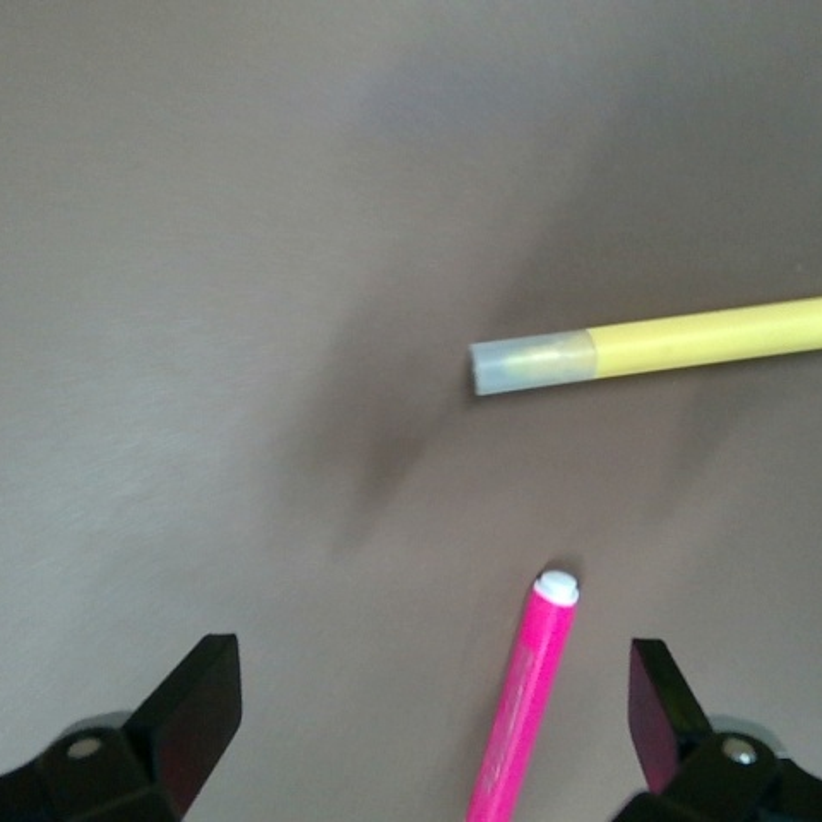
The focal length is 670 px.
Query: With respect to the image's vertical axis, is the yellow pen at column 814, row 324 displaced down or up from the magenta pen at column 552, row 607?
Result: up
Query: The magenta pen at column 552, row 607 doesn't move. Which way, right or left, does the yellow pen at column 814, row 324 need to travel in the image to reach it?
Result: left
